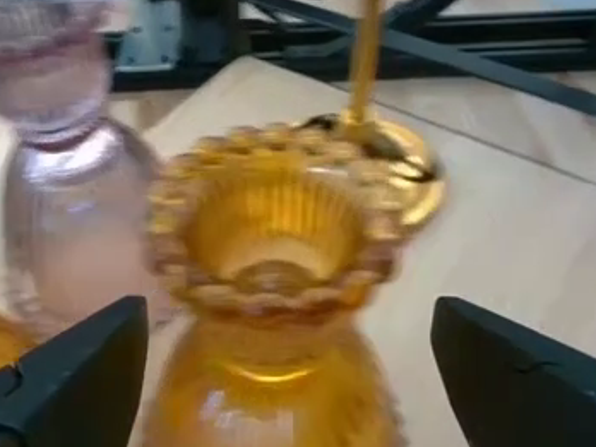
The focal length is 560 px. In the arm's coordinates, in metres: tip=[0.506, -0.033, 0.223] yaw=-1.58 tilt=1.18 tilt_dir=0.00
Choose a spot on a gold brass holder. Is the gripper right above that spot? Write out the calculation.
Gold brass holder: pixel (396, 146)
Going straight down, the gripper lands at: (294, 319)
Offset right in the picture ≈ 0.047 m
Offset up in the picture ≈ 0.106 m
Picture right, in the arm's axes = (cos(yaw), sin(yaw)) = (cos(-1.58), sin(-1.58)) = (-0.009, -1.000)
Picture up, in the arm's axes = (-sin(yaw), cos(yaw)) = (1.000, -0.009)
Move = offset right × picture right + offset up × picture up = 0.047 × (-0.009, -1.000) + 0.106 × (1.000, -0.009) = (0.106, -0.048) m
Goal = tip + move = (0.506, -0.033) + (0.106, -0.048) = (0.612, -0.081) m
Distance to move = √(0.106² + (-0.048)²) = 0.116 m
Lined up (within 0.02 m)? 0.116 ≥ 0.02, so no
